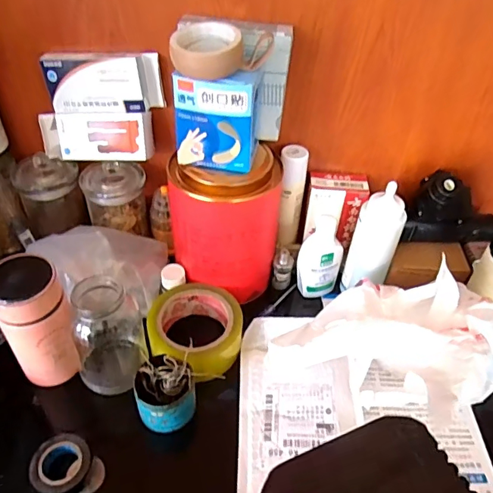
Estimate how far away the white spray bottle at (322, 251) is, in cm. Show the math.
Edge pixels: (330, 215), (310, 298)
Actual span ≈ 10.6 cm
Apparent span = √((330 - 310)² + (298 - 215)²) = 85 px
Focal length ≈ 460 px
Depth = focal length × actual span / apparent span = 460 × 10.6 / 85 = 57.4 cm
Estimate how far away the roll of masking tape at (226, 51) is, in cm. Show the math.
Edge pixels: (169, 53), (273, 45)
Actual span ≈ 9.3 cm
Apparent span = √((273 - 169)² + (53 - 45)²) = 104 px
Depth = focal length × actual span / apparent span = 460 × 9.3 / 104 = 41.1 cm
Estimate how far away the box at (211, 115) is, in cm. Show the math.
Edge pixels: (239, 71), (239, 173)
Actual span ≈ 10.3 cm
Apparent span = 173 - 71 = 102 px
Depth = focal length × actual span / apparent span = 460 × 10.3 / 102 = 46.5 cm
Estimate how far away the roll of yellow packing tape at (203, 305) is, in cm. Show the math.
Edge pixels: (197, 283), (197, 382)
Actual span ≈ 11.1 cm
Apparent span = 382 - 283 = 99 px
Depth = focal length × actual span / apparent span = 460 × 11.1 / 99 = 51.6 cm
